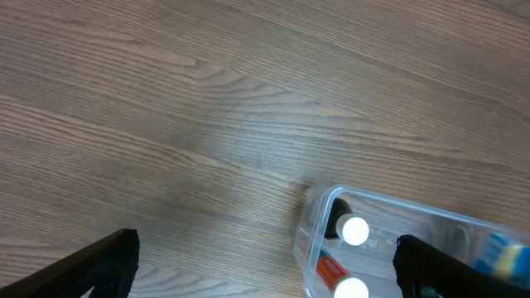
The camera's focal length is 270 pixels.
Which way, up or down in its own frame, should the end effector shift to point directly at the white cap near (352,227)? down
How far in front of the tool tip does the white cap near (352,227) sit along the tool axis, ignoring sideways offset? approx. 0.146 m
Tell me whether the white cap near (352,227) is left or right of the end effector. right
